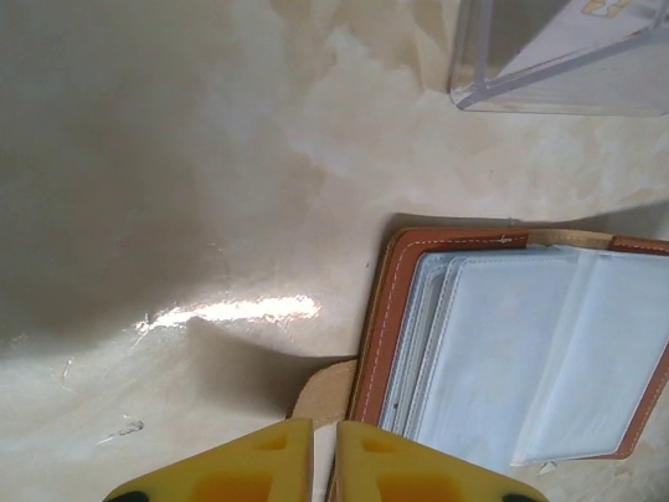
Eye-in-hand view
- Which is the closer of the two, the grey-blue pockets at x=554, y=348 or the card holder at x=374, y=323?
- The card holder is the nearer one.
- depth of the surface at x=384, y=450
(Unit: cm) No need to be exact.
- Estimated at 8 cm.
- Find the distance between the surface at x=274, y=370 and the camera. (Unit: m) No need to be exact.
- Roughly 0.13 m.
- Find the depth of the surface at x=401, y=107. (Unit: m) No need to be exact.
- 0.12 m or so.
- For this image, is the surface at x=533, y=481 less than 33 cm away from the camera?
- yes
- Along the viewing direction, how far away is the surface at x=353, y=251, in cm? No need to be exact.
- That's 13 cm.
